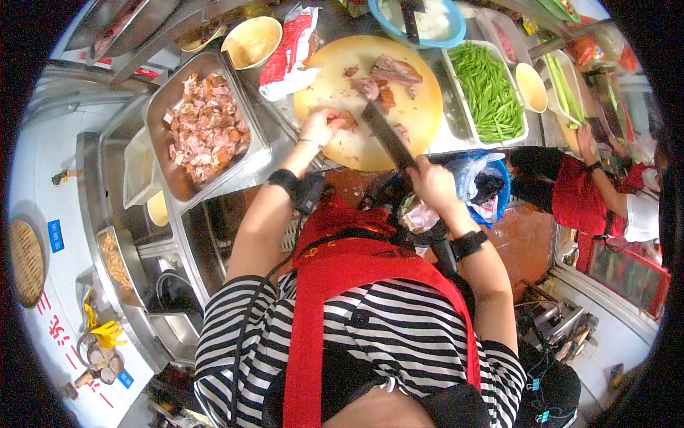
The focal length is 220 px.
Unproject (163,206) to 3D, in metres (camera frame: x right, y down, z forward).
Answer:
(-0.691, -0.040, 0.625)

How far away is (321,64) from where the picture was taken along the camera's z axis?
433 mm

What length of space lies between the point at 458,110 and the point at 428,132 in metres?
0.141

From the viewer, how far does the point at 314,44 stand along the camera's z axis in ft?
1.326

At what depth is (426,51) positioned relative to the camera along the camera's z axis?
445mm

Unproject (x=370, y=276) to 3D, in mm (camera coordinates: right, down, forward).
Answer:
(31, 68, 244)

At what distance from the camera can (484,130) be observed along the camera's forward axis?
437 mm

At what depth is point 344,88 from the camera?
45.2cm

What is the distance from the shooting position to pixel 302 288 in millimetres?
215

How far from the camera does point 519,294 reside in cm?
146.6

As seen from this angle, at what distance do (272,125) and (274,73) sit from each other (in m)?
0.136

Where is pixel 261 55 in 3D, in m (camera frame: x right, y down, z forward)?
(-0.221, -0.435, 0.438)

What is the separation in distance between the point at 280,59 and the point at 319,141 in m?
0.242

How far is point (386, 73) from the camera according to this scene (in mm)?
421

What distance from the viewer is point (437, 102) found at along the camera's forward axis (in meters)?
0.448
